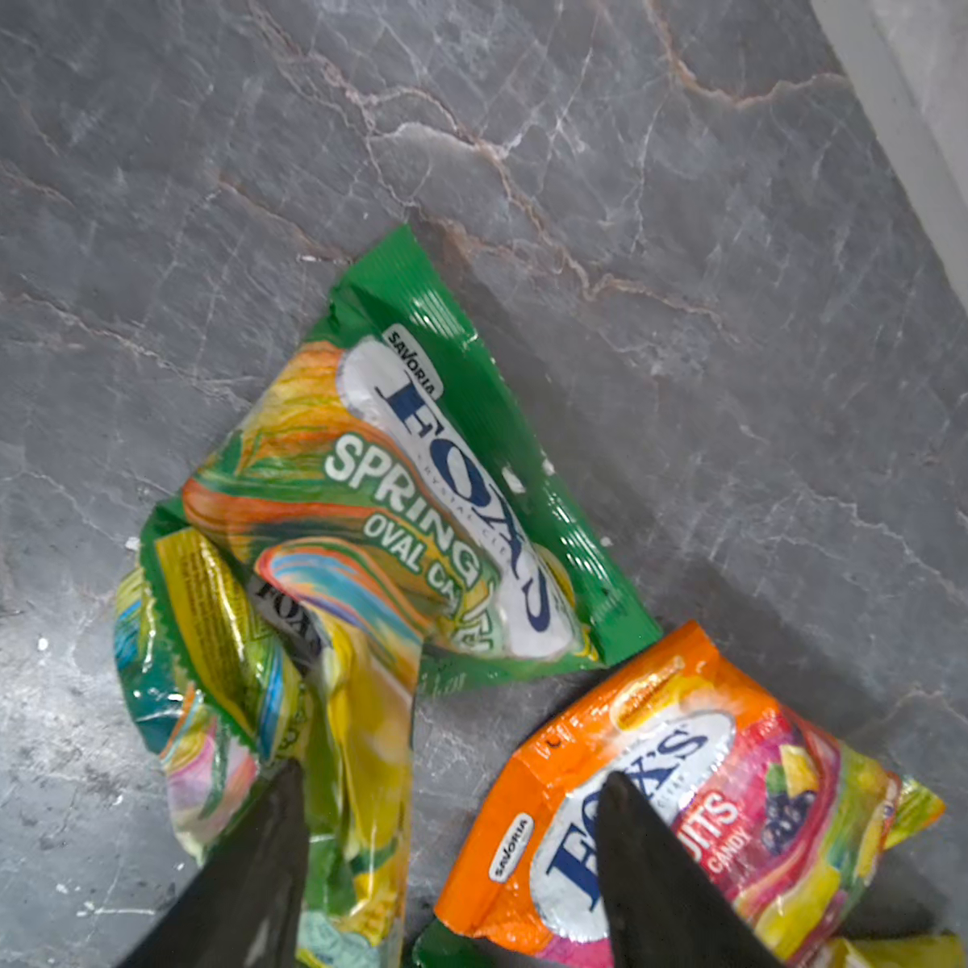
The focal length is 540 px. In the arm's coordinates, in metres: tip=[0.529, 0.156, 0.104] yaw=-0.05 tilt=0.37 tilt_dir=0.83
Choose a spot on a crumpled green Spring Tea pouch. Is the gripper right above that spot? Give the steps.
Crumpled green Spring Tea pouch: at (384, 502)
Where the gripper would land: (420, 705)
Offset right in the image ≈ -0.004 m
Offset up in the image ≈ 0.038 m
Image right, in the arm's axes = (cos(yaw), sin(yaw)) = (cos(-0.05), sin(-0.05)) = (0.999, -0.050)
Image up, in the arm's axes = (-sin(yaw), cos(yaw)) = (0.050, 0.999)
Move = offset right × image right + offset up × image up = -0.004 × (0.999, -0.050) + 0.038 × (0.050, 0.999) = (-0.002, 0.038) m
Target = tip + move = (0.529, 0.156) + (-0.002, 0.038) = (0.527, 0.194) m
Distance to move = √((-0.002)² + 0.038²) = 0.038 m
Lined up (within 0.02 m)? 0.038 ≥ 0.02, so no
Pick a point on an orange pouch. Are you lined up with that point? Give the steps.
Orange pouch: at (678, 779)
Where the gripper would land: (420, 705)
Offset right in the image ≈ 0.103 m
Offset up in the image ≈ -0.069 m
Image right, in the arm's axes = (cos(yaw), sin(yaw)) = (cos(-0.05), sin(-0.05)) = (0.999, -0.050)
Image up, in the arm's axes = (-sin(yaw), cos(yaw)) = (0.050, 0.999)
Move = offset right × image right + offset up × image up = 0.103 × (0.999, -0.050) + (-0.069) × (0.050, 0.999) = (0.099, -0.074) m
Target = tip + move = (0.529, 0.156) + (0.099, -0.074) = (0.628, 0.082) m
Distance to move = √(0.099² + (-0.074)²) = 0.124 m
Lined up (within 0.02 m)? 0.124 ≥ 0.02, so no
